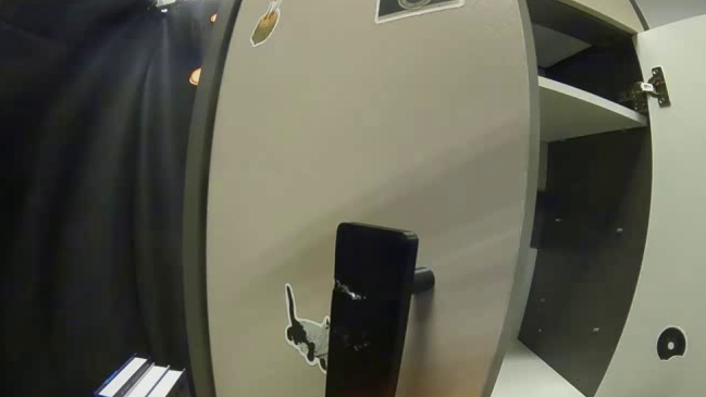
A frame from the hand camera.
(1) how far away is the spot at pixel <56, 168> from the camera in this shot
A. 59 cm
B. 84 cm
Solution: A
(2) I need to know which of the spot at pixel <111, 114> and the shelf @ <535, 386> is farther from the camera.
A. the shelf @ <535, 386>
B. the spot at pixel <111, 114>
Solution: B
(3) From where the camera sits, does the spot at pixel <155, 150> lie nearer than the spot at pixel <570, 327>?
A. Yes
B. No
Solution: B
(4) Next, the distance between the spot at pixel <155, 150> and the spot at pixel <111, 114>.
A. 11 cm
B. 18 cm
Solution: B
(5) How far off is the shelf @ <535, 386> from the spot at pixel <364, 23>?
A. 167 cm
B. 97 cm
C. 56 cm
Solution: C
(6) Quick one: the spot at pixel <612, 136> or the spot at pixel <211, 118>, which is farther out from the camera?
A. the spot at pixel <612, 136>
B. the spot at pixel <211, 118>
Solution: A
